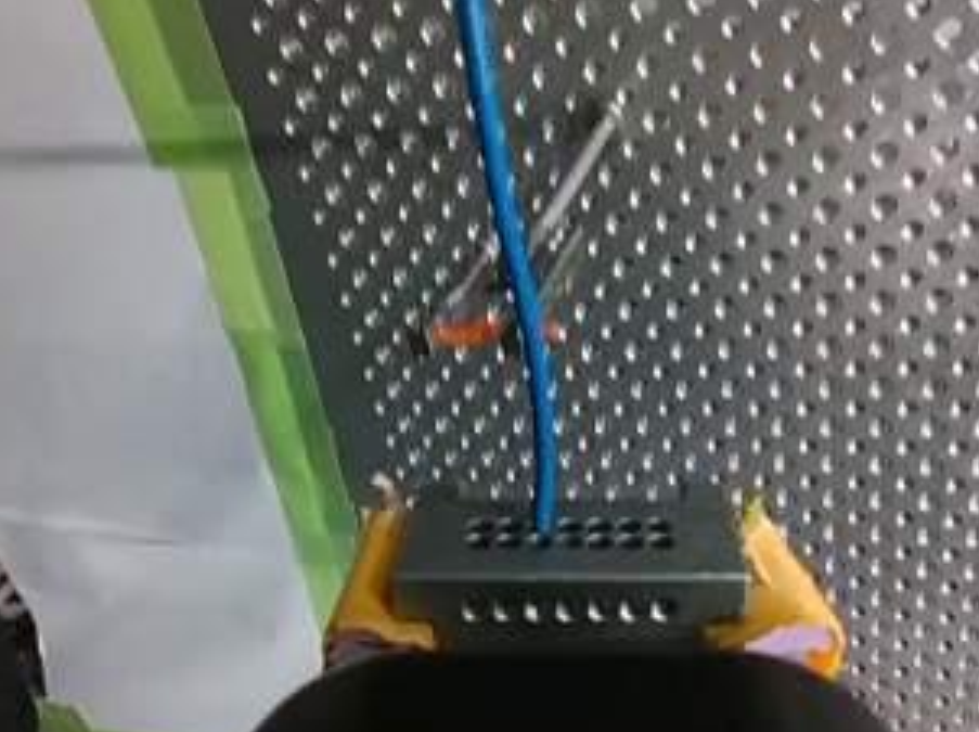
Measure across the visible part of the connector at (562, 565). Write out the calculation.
Physical size ≈ 4.4 cm
Opposite edges: (394, 569), (742, 561)
Size in the image = √((742 − 394)² + (569 − 561)²) = 348 px
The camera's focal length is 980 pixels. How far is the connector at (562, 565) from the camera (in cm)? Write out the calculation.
Distance from the camera = focal length × physical size / size in the image = 980 × 4.4 / 348 = 12.4 cm
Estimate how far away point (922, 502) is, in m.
0.434
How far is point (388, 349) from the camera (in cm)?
45.8
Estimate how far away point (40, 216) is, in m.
0.468
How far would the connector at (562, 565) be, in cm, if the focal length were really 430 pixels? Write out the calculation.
Distance from the camera = focal length × physical size / size in the image = 430 × 4.4 / 348 = 5.4 cm
